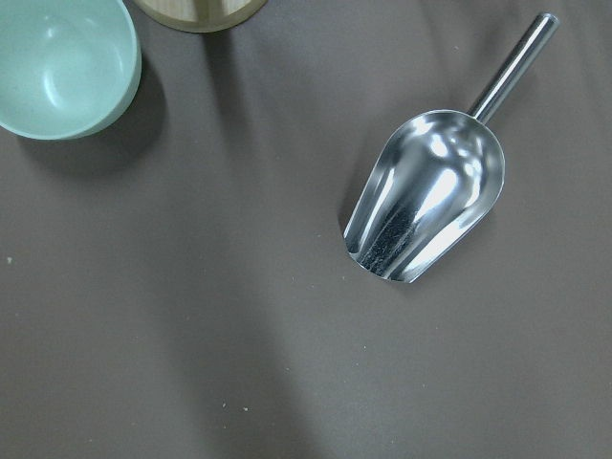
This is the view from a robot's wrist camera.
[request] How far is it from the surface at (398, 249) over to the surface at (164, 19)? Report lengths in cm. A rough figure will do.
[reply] 28
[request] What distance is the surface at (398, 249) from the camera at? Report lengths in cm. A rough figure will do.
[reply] 37
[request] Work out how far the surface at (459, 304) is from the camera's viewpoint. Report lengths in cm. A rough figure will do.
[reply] 39
